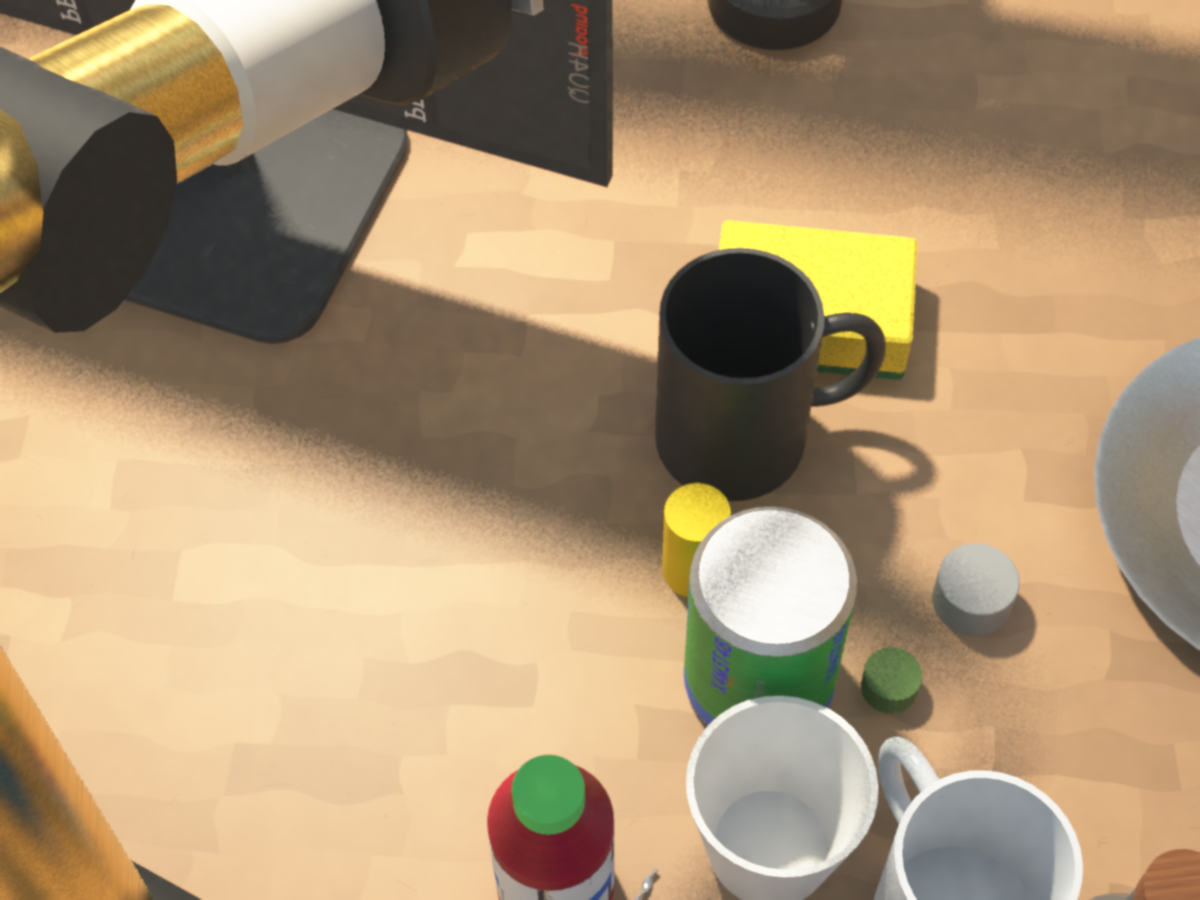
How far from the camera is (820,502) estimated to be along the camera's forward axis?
1.035m

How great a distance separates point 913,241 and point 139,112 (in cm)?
58.8

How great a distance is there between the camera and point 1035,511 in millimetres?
1031

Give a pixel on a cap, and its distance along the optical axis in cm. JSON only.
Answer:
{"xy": [891, 680], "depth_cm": 96.6}

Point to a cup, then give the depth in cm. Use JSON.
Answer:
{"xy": [780, 796], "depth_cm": 94.9}

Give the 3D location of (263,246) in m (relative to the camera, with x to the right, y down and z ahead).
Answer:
(-0.185, -0.112, 1.108)

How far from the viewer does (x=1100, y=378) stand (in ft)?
3.518

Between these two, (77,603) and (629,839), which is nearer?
(629,839)

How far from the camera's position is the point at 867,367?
101.3cm

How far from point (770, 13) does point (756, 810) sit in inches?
18.68

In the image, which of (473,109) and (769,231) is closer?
(473,109)

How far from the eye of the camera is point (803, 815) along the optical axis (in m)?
0.944

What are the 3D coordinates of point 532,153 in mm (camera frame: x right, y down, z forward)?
(-33, -147, 995)

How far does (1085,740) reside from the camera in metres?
0.967

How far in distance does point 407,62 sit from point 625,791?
0.426 meters

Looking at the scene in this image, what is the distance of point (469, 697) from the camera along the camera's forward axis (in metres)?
0.981

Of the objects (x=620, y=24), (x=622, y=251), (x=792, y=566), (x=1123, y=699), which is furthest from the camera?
(x=620, y=24)

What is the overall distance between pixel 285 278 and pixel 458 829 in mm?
328

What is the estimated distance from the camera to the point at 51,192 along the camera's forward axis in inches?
21.20
